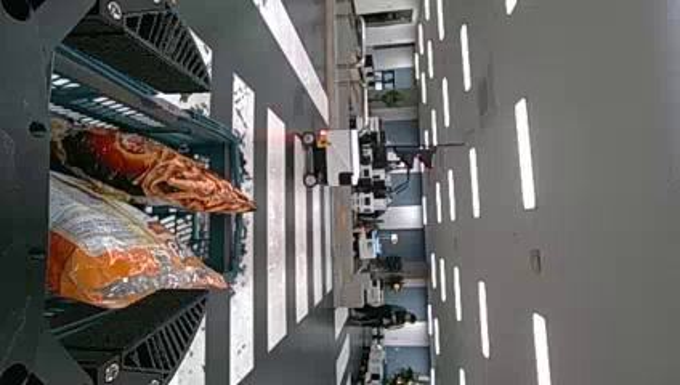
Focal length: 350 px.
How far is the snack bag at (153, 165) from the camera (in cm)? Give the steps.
Real span ≈ 6.0 cm
Edge pixels: (145, 205), (158, 143)
Span in the image = √((158 − 145)² + (205 − 143)²) = 63 px
Distance from the camera = focal length × real span / span in the image = 350 × 6.0 / 63 = 33.3 cm
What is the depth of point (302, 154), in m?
4.62
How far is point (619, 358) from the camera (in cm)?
246.0
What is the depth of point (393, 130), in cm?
1491.3
